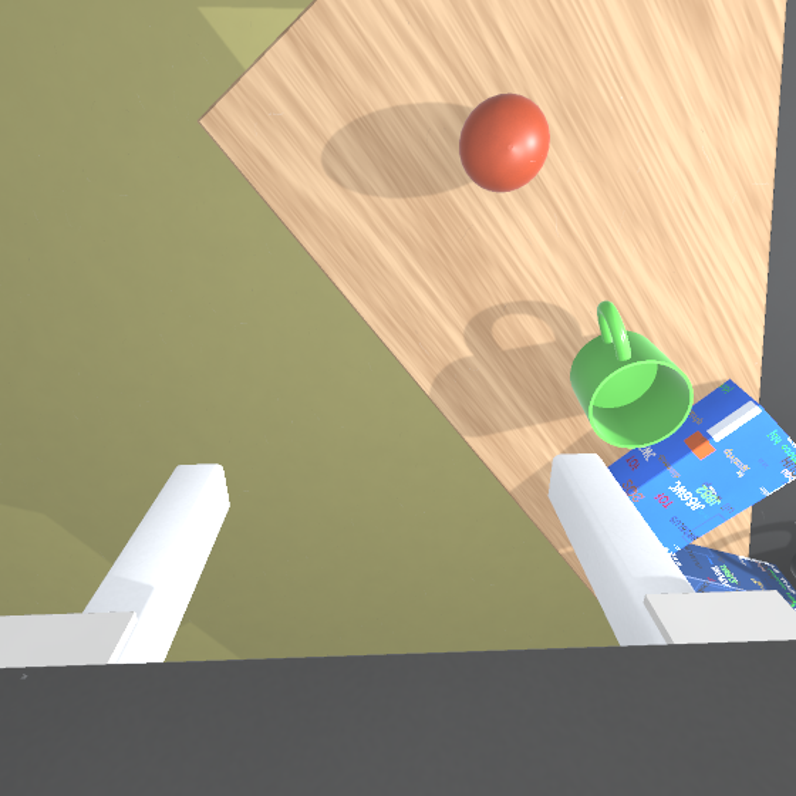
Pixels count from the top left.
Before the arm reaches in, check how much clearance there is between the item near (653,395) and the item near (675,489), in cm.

3.8

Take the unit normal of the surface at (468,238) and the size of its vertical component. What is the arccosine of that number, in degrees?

0

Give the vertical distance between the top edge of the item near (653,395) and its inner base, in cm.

5.7

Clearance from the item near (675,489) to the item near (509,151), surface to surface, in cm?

24.3

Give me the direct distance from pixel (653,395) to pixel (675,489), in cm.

8.1

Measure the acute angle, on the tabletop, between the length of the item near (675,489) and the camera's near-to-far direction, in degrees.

38

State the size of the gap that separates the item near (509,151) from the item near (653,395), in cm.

10.1

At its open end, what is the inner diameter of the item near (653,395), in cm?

6.9

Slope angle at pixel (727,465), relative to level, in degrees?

0

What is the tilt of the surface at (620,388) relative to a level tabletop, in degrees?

0

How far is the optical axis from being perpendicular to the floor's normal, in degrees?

61

